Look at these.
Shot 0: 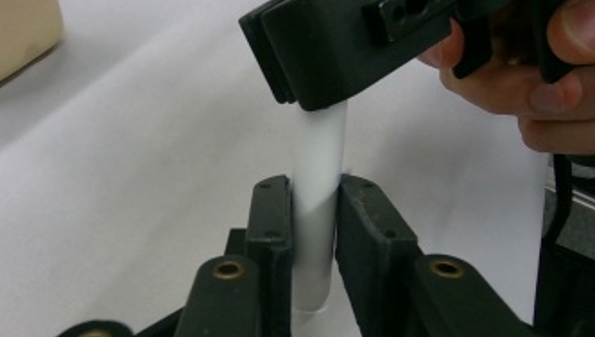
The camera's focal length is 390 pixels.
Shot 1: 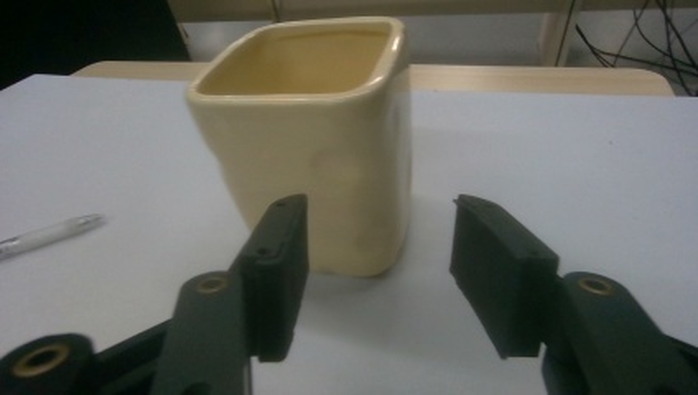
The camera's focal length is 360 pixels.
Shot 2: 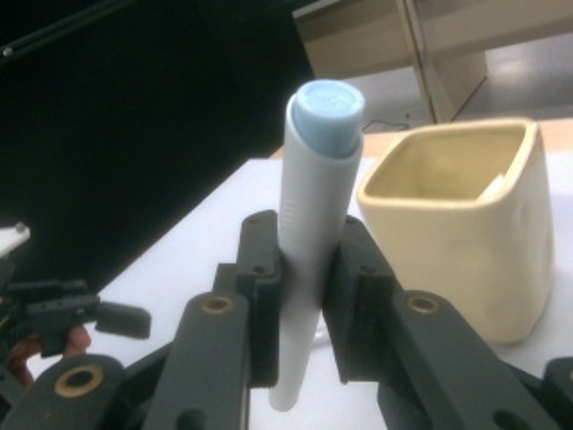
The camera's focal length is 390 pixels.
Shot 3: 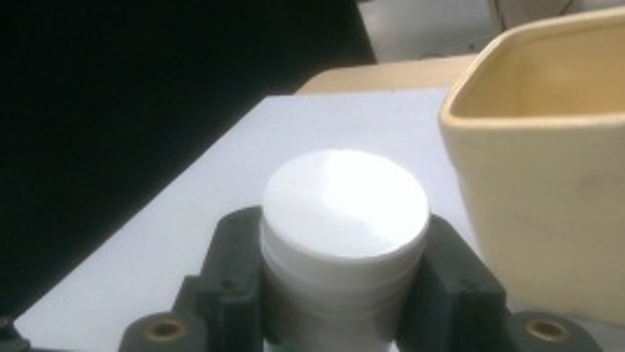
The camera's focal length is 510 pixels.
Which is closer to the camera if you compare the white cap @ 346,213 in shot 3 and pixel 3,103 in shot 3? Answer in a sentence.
It's the white cap @ 346,213 in shot 3.

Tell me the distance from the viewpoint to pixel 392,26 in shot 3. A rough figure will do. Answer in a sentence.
I'd estimate 256 cm.

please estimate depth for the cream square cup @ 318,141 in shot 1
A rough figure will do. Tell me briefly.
Approximately 14 cm.

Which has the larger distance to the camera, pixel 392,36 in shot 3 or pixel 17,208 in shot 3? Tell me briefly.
Pixel 392,36 in shot 3.

